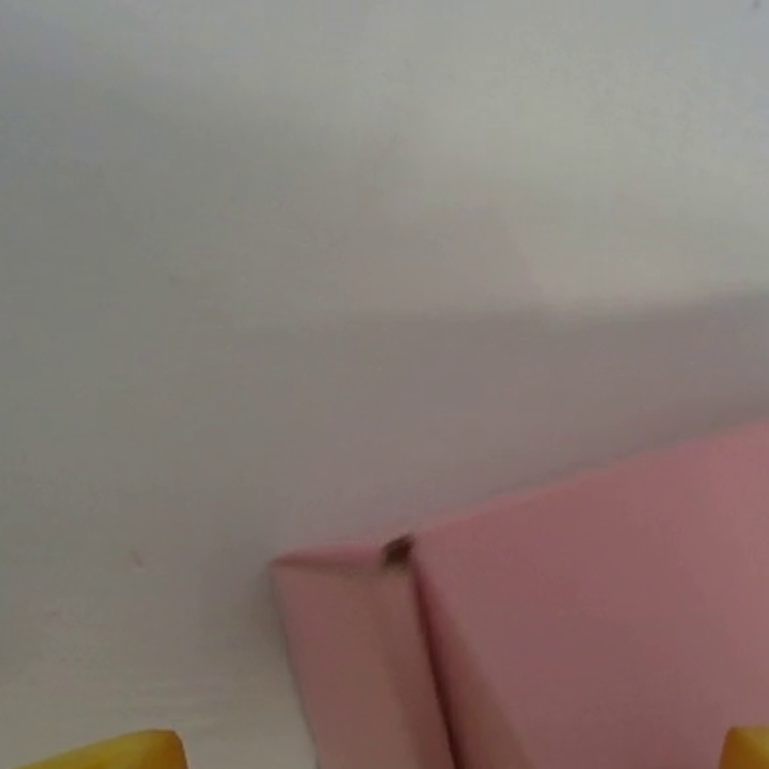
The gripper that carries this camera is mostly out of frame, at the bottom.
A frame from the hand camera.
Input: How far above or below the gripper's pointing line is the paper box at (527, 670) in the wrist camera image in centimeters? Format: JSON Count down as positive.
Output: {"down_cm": -0.7}
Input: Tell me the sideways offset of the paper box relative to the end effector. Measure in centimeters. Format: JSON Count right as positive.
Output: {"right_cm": 0.8}
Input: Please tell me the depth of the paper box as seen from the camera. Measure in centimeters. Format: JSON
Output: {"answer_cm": 9.7}
